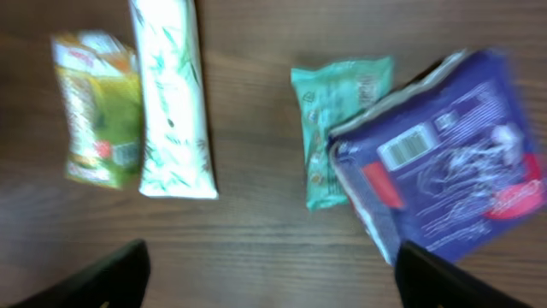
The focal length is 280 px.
Input: If this picture were rotated 90 degrees clockwise, which of the packet near 96,62 or the barcode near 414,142 would be further left?
Output: The barcode
Input: Suppose the packet near 96,62 and the barcode trade spots. Would the packet near 96,62 then be the one farther left in the image?
Output: No
Input: Which edge of the image, left or right, should be trimmed inward to remove the packet near 96,62 while keeping the barcode?
Output: Left
